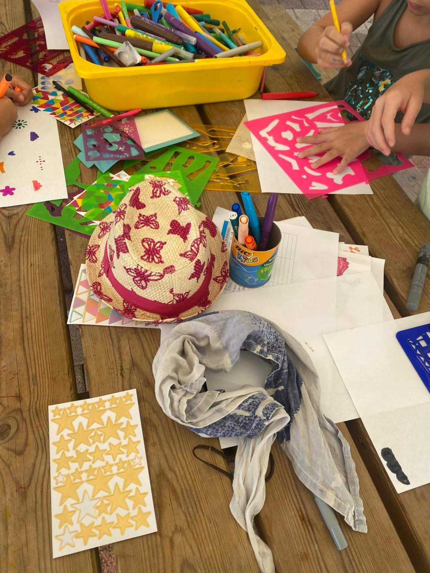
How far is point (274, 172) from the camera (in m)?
0.827
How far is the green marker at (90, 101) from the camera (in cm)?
86.3
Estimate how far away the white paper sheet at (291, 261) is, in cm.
72.7
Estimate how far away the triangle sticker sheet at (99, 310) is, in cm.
62.2
